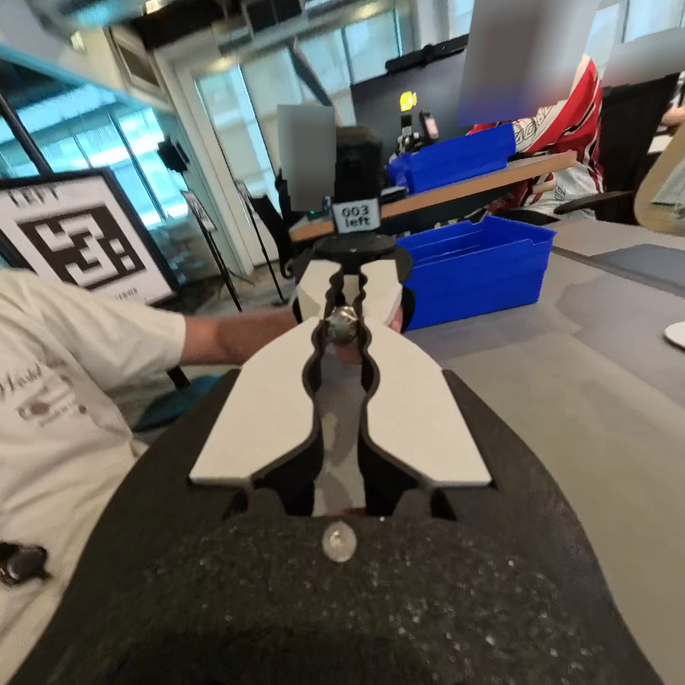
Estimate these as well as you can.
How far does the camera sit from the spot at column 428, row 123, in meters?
1.035 meters.
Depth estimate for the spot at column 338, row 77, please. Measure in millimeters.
4080 millimeters.
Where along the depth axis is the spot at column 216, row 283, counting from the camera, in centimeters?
449.6 centimeters.
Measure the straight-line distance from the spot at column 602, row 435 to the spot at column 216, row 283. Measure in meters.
4.894 meters.
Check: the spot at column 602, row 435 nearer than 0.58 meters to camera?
Yep.
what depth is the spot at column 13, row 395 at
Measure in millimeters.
325 millimeters.
